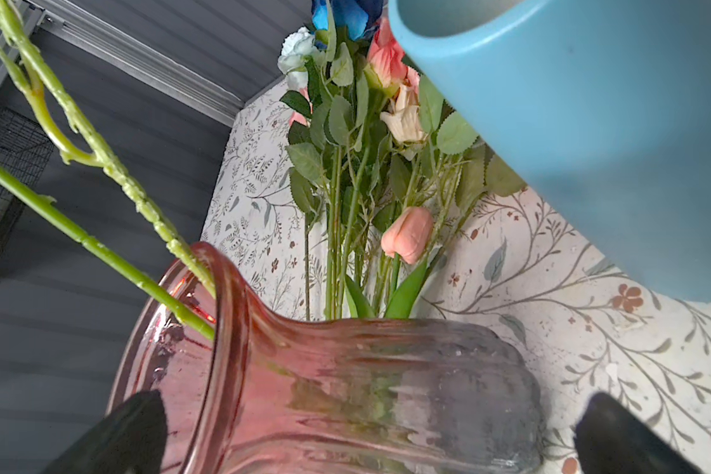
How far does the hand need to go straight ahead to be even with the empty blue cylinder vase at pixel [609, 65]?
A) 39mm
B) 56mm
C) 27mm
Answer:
A) 39mm
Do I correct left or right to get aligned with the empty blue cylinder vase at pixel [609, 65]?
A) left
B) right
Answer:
B) right
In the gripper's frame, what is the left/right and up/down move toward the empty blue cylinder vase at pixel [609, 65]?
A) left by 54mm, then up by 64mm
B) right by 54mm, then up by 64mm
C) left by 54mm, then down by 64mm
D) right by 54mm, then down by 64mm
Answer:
B) right by 54mm, then up by 64mm
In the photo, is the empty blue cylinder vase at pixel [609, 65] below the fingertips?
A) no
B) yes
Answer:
A) no
